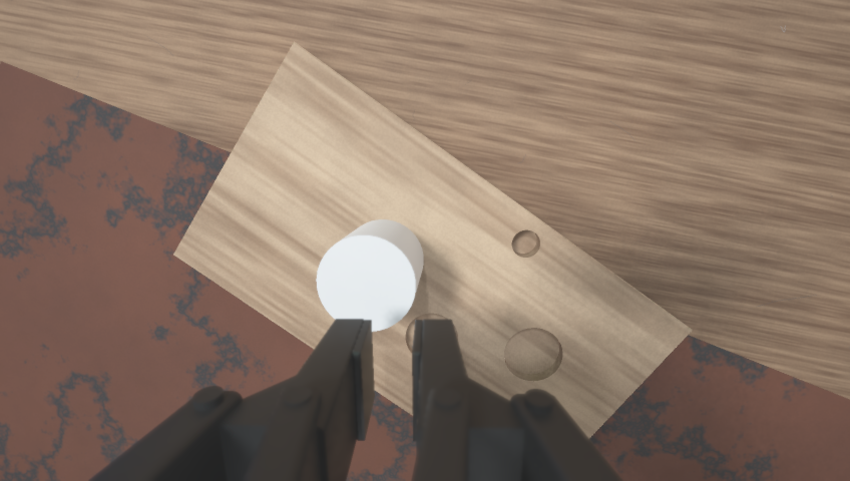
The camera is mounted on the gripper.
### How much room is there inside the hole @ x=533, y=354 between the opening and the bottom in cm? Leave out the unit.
0.5

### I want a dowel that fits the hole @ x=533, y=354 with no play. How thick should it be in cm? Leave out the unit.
2.3

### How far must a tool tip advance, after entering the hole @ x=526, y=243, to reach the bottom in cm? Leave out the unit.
0.7

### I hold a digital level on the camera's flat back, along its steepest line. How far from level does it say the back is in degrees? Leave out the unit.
12

